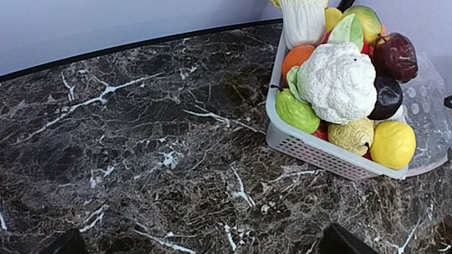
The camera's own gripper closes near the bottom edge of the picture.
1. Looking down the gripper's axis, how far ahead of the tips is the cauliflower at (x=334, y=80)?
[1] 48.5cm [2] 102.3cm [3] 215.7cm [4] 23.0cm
4
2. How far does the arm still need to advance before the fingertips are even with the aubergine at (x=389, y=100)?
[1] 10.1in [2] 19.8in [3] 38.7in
1
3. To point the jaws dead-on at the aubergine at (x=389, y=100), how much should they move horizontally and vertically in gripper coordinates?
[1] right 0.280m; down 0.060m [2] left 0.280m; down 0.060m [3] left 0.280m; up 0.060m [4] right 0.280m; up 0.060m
1
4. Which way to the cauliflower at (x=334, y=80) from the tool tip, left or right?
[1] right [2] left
1
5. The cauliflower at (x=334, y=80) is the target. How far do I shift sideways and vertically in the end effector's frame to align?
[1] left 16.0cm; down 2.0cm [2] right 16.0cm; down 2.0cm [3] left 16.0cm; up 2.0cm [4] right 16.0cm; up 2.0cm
2
